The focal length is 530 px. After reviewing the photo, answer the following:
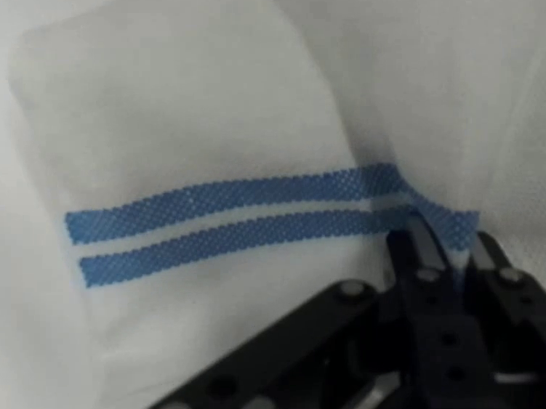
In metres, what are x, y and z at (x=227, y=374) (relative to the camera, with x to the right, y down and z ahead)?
(-0.008, 0.030, 0.095)

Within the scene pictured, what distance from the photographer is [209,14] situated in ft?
0.566

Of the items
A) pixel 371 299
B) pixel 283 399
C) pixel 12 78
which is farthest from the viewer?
pixel 12 78

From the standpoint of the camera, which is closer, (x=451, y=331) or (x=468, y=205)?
(x=451, y=331)

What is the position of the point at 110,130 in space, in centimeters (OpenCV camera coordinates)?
(-5.2, -2.4, 18.2)

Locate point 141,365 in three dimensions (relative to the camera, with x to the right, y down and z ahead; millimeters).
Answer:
(-44, 55, 191)

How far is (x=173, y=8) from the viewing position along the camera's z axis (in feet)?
0.575

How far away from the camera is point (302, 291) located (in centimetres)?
17.7

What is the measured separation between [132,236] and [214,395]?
105 millimetres

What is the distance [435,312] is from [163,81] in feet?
0.373

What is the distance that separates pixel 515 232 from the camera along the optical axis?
16.2 centimetres

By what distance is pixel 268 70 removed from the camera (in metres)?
0.171

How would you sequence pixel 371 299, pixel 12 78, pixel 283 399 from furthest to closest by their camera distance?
1. pixel 12 78
2. pixel 371 299
3. pixel 283 399

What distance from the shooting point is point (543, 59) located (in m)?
0.154

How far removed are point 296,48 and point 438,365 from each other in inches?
4.46

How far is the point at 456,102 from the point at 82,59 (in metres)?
0.119

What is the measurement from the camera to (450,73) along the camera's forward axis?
15.4 cm

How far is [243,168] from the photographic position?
17.6 cm

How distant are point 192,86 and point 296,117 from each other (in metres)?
0.035

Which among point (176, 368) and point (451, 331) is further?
point (176, 368)

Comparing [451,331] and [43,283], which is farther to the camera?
[43,283]

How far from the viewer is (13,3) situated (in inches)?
7.42

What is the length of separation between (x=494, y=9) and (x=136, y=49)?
0.367 feet
